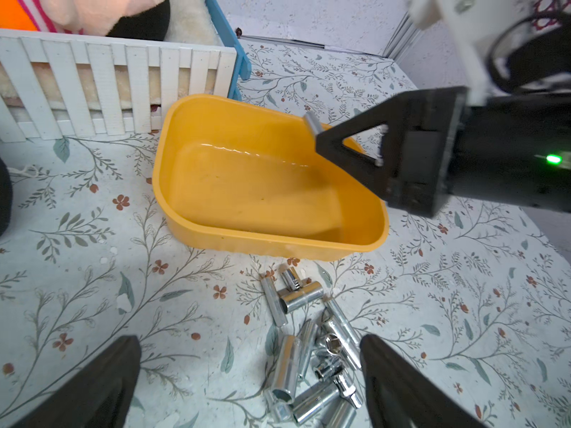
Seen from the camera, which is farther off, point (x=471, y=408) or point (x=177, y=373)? point (x=471, y=408)
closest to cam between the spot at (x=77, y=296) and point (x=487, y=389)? the spot at (x=77, y=296)
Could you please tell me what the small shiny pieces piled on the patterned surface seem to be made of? They seem to be made of metal.
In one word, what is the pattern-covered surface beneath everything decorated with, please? Plants
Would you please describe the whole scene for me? An open yellow container sits on a pale surface with a leafy, floral pattern, and a pile of shiny silver cylindrical pieces lies in front of it. A black robotic gripper reaches in from the right, holding a small piece over the container's edge. At the upper left, soft plush-looking items rest behind a white slatted side.
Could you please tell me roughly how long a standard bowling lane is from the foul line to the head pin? It is 60 feet, or about 18.3 metres, long.
